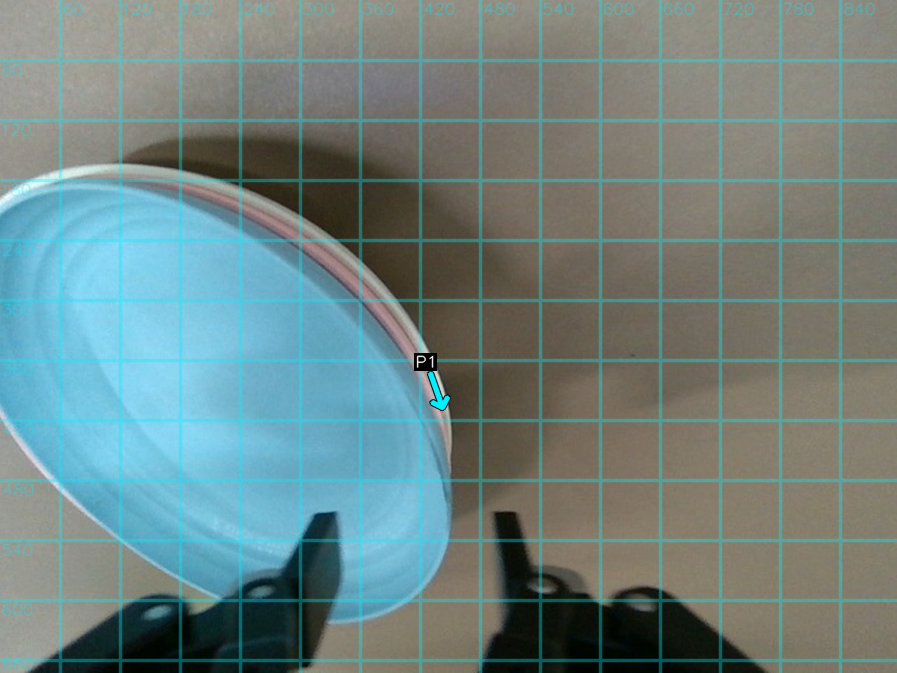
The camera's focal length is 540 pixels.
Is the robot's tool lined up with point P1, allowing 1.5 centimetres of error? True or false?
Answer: False.
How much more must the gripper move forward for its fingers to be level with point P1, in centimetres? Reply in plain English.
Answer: Approximately 1.1 centimetres.
